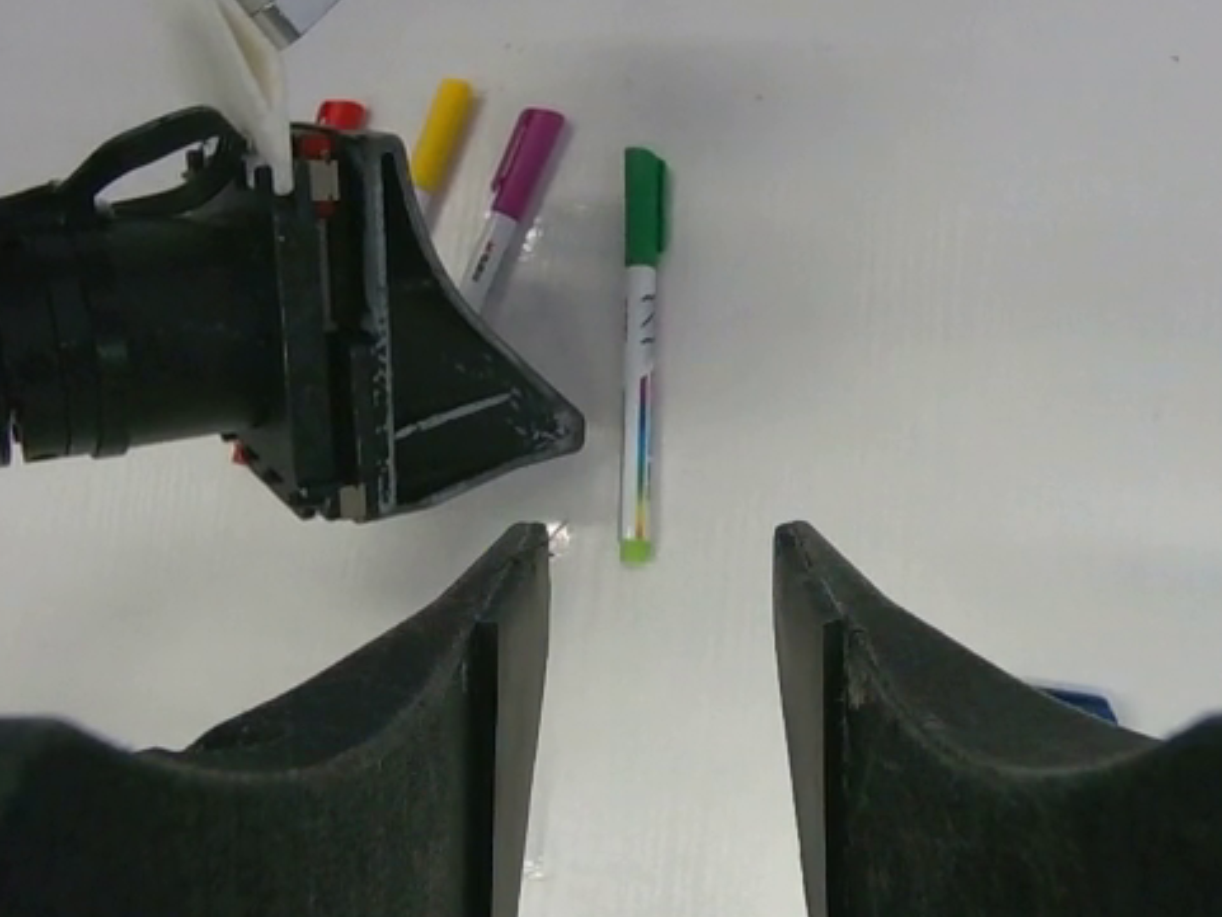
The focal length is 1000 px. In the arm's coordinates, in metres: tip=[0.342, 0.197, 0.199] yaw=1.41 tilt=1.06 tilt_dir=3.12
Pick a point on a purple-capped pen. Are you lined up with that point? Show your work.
Purple-capped pen: pixel (534, 138)
Where the gripper would land if lowered vertically: (800, 566)
Offset right in the picture ≈ -0.088 m
Offset up in the picture ≈ 0.151 m
Picture right, in the arm's axes = (cos(yaw), sin(yaw)) = (cos(1.41), sin(1.41)) = (0.160, 0.987)
Picture up, in the arm's axes = (-sin(yaw), cos(yaw)) = (-0.987, 0.160)
Move = offset right × picture right + offset up × picture up = -0.088 × (0.160, 0.987) + 0.151 × (-0.987, 0.160) = (-0.163, -0.063) m
Target = tip + move = (0.342, 0.197) + (-0.163, -0.063) = (0.179, 0.134) m
Distance to move = √((-0.163)² + (-0.063)²) = 0.175 m
Lined up (within 0.02 m)? 0.175 ≥ 0.02, so no
